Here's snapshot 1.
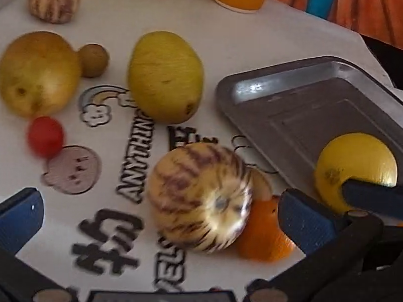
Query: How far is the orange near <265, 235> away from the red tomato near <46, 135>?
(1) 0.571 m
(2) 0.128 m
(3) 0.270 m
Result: 2
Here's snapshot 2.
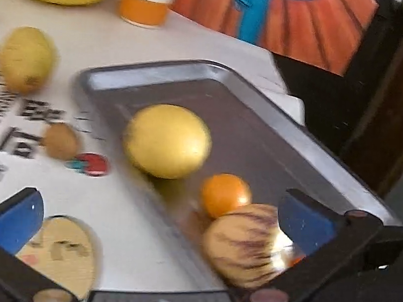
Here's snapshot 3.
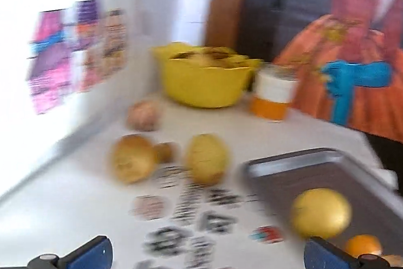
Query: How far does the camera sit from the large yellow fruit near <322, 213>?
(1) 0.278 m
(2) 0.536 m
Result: 1
